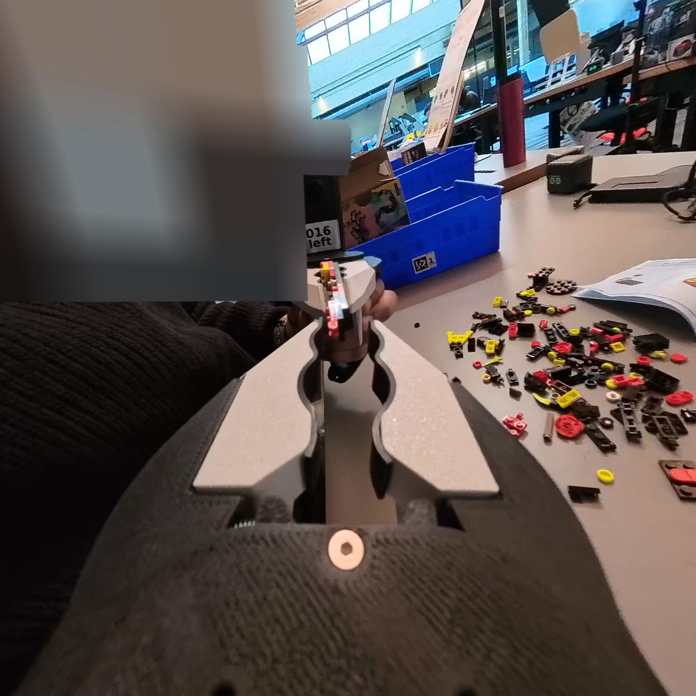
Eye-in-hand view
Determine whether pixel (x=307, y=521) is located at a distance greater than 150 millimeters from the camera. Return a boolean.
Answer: true
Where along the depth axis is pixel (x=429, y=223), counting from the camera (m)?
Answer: I'd say 0.48 meters.
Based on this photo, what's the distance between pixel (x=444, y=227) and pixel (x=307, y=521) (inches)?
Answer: Best guess: 18 inches.
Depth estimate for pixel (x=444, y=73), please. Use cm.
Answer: It's about 117 centimeters away.
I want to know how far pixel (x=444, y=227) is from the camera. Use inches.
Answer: Looks like 19 inches.
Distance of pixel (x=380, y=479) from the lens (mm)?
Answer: It's roughly 77 millimeters from the lens.
